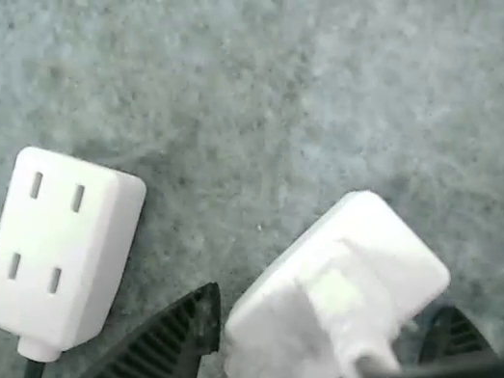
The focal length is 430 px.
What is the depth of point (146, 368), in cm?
9.5
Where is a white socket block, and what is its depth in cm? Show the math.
Location: (60, 251)
Endpoints: (28, 358), (86, 161)
Size in the image = sqrt((86 - 28)^2 + (358 - 161)^2) = 205 px
Physical size: about 5.7 cm
Distance from the camera = focal length * physical size / size in the image = 430 * 5.7 / 205 = 12.0 cm
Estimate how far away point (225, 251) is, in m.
0.122
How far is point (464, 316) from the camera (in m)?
0.109
